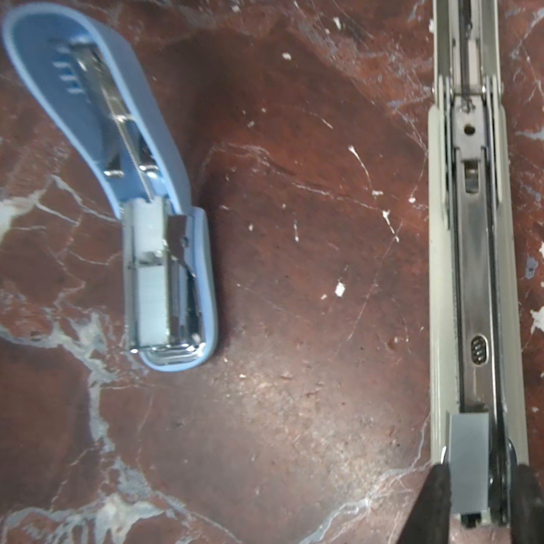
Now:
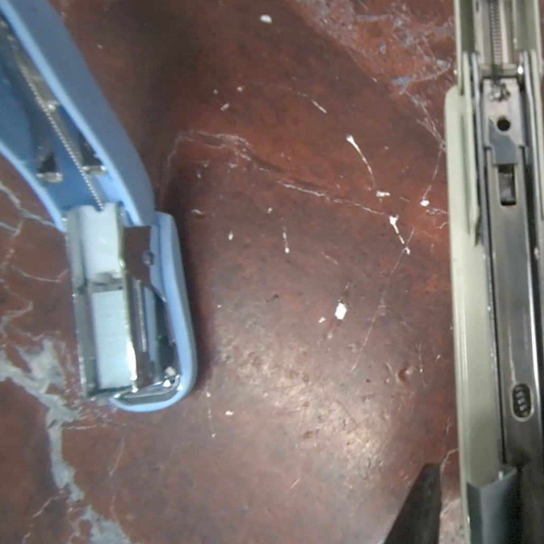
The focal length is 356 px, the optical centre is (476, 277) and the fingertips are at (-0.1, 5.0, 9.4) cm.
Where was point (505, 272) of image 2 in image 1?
[468, 245]
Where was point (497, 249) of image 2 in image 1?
[462, 227]
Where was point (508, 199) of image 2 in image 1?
[472, 189]
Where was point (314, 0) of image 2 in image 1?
[326, 42]
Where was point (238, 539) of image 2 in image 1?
[244, 488]
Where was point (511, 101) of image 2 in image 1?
[476, 112]
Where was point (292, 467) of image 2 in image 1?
[295, 424]
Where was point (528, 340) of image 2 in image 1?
[485, 299]
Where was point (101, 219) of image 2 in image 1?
[150, 208]
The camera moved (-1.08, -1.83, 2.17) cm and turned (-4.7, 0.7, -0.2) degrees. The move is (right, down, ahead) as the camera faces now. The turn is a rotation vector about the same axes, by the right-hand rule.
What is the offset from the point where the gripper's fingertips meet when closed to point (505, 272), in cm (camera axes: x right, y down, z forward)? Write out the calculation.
Match in image 1: (468, 245)
Lens distortion: small
Corrected for the turn = (468, 245) rotated by (4.7, -0.7, 0.2) degrees = (464, 215)
Shift in y = 215 − 272 = -57 px
Pixels from centre = 215 − 277 = -62 px
Depth = (focal length × move down − pixels from centre × move ahead) / shift = (356 × (-1.83) − (-62) × 2.17) / (-57) = (-651.48 − (-134.54)) / (-57) = -516.94 / (-57) = 9.1 cm
Right of the camera = (x − centre x) × depth / focal length = (505 − 476) × 9.1 / 356 = 0.7 cm
Down from the camera = (y − centre y) × depth / focal length = (272 − 277) × 9.1 / 356 = -0.1 cm
Offset = (right, down, depth) − fingertips = (0.7, -0.1, 9.1) − (-0.1, 5.0, 9.4) = (0.8, -5.1, -0.3) cm
Is that point where the fingertips would close? no
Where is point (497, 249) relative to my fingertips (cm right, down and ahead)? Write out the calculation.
Match in image 1: (462, 227)
Lens distortion: small
Corrected for the turn = (462, 227) rotated by (4.7, -0.7, 0.2) degrees = (458, 197)
Shift in y = 197 − 249 = -52 px
Pixels from centre = 197 − 277 = -80 px
Depth = (focal length × move down − pixels from centre × move ahead) / shift = (356 × (-1.83) − (-80) × 2.17) / (-52) = (-651.48 − (-173.6)) / (-52) = -477.88 / (-52) = 9.2 cm
Right of the camera = (x − centre x) × depth / focal length = (497 − 476) × 9.2 / 356 = 0.5 cm
Down from the camera = (y − centre y) × depth / focal length = (249 − 277) × 9.2 / 356 = -0.7 cm
Offset = (right, down, depth) − fingertips = (0.5, -0.7, 9.2) − (-0.1, 5.0, 9.4) = (0.6, -5.7, -0.2) cm
Is that point where the fingertips would close? no
